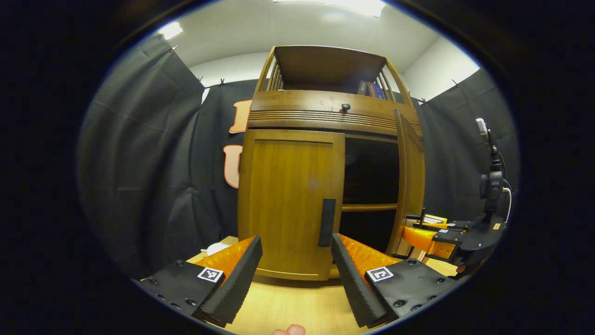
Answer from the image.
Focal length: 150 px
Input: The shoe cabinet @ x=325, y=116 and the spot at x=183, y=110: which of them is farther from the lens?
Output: spot at x=183, y=110
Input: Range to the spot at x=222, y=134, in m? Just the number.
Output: 0.936
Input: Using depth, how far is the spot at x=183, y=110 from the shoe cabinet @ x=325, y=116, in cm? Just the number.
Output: 102.5
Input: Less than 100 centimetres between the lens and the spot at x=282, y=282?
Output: yep
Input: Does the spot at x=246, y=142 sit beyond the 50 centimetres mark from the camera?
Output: nope
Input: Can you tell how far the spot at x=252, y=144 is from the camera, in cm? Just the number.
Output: 40.2
